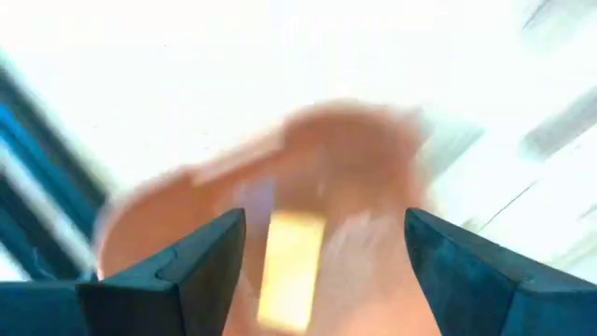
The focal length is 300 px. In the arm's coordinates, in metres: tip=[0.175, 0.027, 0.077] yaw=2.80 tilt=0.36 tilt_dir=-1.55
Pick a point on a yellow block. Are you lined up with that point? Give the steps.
Yellow block: pixel (291, 271)
Spot straight below the gripper: (334, 199)
Gap right in the image ~ -0.023 m
Gap up in the image ~ -0.037 m
Image right, in the arm's axes = (cos(yaw), sin(yaw)) = (cos(2.80), sin(2.80)) = (-0.942, 0.335)
Image up, in the arm's axes = (-sin(yaw), cos(yaw)) = (-0.335, -0.942)
Move = gap right * image right + gap up * image up = -0.023 * (-0.942, 0.335) + (-0.037) * (-0.335, -0.942) = (0.034, 0.027) m
Goal = tip + move = (0.175, 0.027) + (0.034, 0.027) = (0.209, 0.054) m
Length of the move = sqrt(0.034**2 + 0.027**2) = 0.043 m
Lined up (within 0.02 m)? 0.043 >= 0.02, so no
